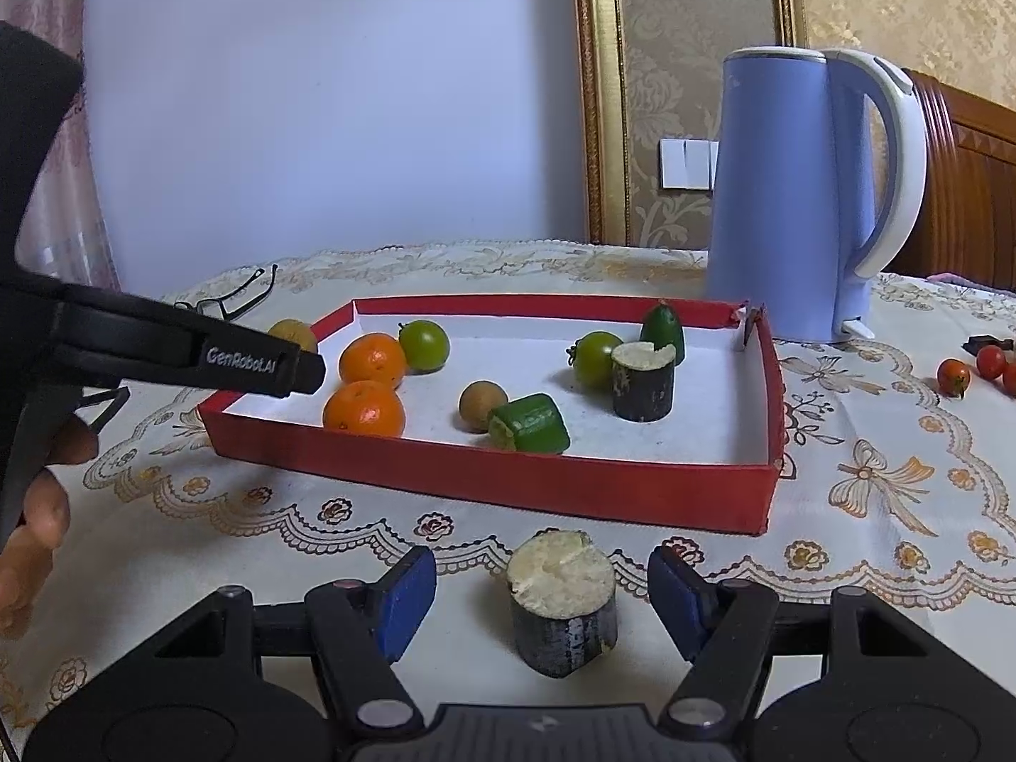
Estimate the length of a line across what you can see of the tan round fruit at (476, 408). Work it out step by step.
True size ~ 2.7 cm
Endpoints: (465, 424), (495, 383)
Size in the image = sqrt((495 - 465)**2 + (424 - 383)**2) = 51 px
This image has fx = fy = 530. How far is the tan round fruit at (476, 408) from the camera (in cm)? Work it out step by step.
Depth = focal length * true size / size in the image = 530 * 2.7 / 51 = 28.1 cm
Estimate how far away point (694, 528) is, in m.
0.211
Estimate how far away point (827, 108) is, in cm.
28.6
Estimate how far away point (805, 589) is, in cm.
17.8
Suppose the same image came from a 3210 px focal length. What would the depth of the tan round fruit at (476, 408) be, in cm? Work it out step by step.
Depth = focal length * true size / size in the image = 3210 * 2.7 / 51 = 169.9 cm
